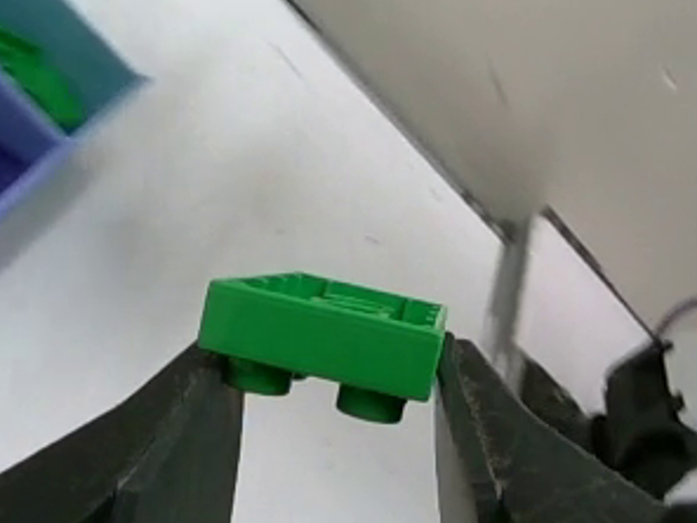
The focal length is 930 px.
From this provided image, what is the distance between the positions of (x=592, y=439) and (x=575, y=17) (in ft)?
1.204

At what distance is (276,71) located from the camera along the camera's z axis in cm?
70.7

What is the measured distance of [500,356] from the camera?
750 mm

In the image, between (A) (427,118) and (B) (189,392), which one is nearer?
(B) (189,392)

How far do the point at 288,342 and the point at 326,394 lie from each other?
461 mm

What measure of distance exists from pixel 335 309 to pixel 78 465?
41 millimetres

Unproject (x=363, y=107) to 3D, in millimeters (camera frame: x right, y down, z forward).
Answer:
(13, -129, 776)

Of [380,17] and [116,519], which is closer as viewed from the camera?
[116,519]

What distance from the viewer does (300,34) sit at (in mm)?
755

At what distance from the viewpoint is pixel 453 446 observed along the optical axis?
0.357 ft

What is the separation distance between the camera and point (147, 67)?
59.9 cm

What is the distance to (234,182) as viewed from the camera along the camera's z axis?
2.000 ft

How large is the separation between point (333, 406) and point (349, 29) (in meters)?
0.417

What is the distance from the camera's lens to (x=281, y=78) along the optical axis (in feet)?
2.310

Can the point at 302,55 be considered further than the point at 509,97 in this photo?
No

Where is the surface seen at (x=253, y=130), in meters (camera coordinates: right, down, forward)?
(-0.066, -0.092, 0.649)

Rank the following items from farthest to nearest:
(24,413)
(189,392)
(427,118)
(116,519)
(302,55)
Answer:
(427,118), (302,55), (24,413), (189,392), (116,519)

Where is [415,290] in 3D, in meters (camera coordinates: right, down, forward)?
(0.052, 0.022, 0.705)

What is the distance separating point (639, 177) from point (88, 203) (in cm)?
55.8

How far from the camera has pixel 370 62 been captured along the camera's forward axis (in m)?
0.875

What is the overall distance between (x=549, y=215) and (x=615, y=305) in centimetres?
11.9

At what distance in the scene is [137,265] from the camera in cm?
51.7

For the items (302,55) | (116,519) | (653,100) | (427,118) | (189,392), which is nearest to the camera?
(116,519)
